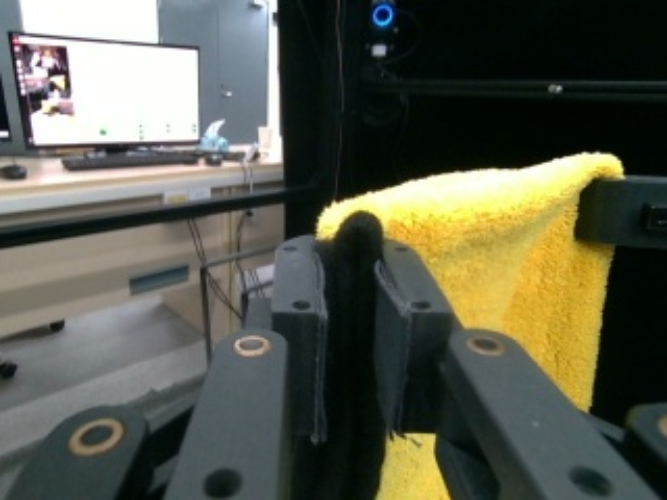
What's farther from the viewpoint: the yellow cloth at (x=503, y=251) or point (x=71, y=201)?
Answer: point (x=71, y=201)
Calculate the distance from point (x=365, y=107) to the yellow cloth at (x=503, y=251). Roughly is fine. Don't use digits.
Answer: one hundred thirty-six centimetres
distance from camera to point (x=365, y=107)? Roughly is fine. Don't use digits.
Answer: one hundred forty-four centimetres
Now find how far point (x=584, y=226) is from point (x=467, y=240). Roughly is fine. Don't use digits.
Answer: seven centimetres
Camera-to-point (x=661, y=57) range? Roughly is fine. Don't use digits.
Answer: ninety-four centimetres
